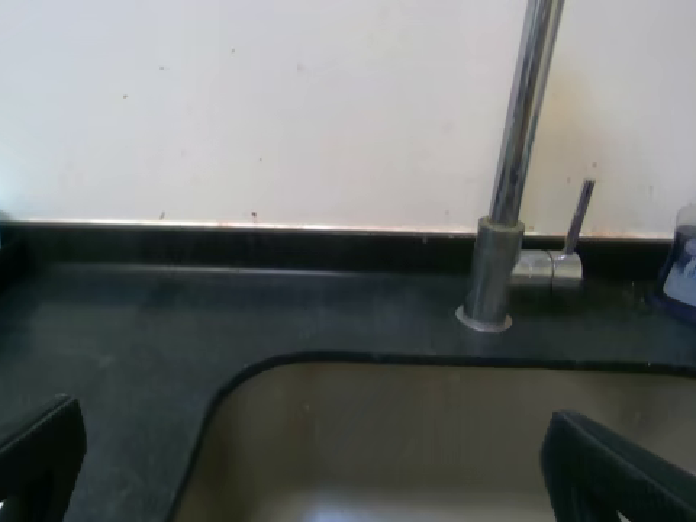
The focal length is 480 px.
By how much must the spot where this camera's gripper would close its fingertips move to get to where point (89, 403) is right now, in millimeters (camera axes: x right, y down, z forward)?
(-176, 69, 222)

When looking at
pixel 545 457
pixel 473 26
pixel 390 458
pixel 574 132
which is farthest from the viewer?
pixel 574 132

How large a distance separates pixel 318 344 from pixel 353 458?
9.4 centimetres

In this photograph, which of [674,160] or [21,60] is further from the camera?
[674,160]

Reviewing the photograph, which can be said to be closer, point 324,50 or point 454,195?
point 324,50

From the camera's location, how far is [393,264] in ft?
1.639

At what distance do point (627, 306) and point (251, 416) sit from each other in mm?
366

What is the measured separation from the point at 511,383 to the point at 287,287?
22.0cm

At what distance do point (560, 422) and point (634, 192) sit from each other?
47.6cm

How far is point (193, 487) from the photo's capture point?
10.92 inches

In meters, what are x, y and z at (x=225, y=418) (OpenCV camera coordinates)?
(-0.088, 0.113, 0.334)

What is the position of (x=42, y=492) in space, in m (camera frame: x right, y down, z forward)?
(-0.055, 0.041, 0.081)

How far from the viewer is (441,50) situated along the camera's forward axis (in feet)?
1.404

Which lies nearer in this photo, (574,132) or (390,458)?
(390,458)

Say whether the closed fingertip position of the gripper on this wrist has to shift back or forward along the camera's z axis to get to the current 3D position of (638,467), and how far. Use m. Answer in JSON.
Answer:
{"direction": "back", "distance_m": 0.024}

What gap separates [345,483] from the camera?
0.370 metres

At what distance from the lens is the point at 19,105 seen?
442mm

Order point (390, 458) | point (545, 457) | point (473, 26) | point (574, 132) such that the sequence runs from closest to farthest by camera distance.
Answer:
1. point (545, 457)
2. point (390, 458)
3. point (473, 26)
4. point (574, 132)

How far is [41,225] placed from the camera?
0.483 meters

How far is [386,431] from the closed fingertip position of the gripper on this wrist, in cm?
30.2

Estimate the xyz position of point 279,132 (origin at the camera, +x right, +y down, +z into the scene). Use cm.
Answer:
(-6.7, -12.4, 45.6)

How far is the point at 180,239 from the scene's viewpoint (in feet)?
1.603

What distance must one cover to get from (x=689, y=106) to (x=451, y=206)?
9.08 inches

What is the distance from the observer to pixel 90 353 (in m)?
0.371

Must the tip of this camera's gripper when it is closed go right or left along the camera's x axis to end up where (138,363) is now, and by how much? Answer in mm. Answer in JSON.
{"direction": "left", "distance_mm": 159}

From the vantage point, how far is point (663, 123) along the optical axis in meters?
0.465

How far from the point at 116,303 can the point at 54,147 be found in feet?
0.572
